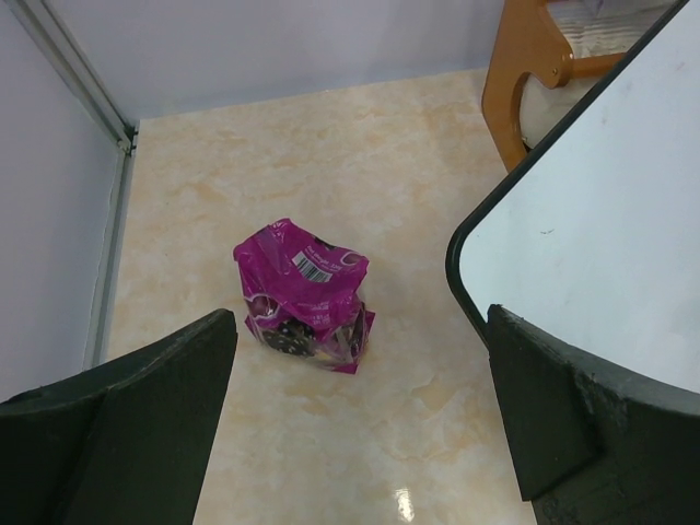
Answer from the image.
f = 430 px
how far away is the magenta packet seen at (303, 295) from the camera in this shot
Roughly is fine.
14 inches.
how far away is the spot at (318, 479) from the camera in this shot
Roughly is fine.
15 inches.
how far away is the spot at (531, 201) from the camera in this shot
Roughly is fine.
9 inches.
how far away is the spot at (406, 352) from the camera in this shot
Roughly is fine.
17 inches.
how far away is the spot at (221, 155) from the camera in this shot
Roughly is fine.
23 inches.
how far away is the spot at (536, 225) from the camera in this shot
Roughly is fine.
9 inches.
